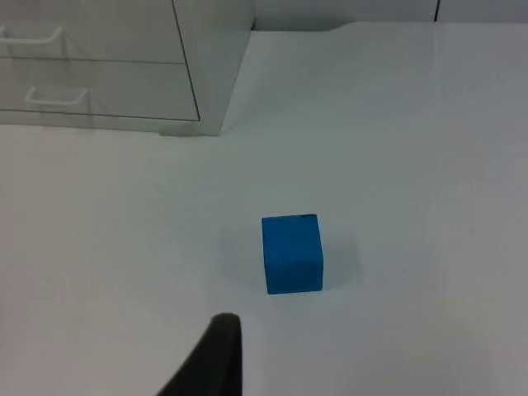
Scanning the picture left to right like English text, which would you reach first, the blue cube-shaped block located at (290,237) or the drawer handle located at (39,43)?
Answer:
the drawer handle
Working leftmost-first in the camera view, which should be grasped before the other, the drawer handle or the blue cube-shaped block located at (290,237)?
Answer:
the drawer handle
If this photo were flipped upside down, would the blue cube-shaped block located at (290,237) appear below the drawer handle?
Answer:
no
